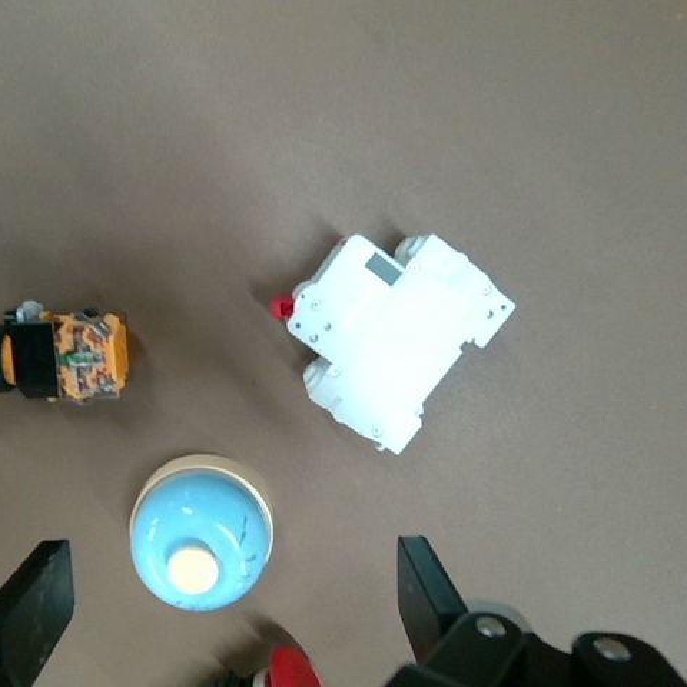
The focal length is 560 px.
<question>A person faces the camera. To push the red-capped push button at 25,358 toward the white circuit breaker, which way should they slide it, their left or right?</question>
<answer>left</answer>
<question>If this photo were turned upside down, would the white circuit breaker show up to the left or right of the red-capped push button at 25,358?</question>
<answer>left</answer>
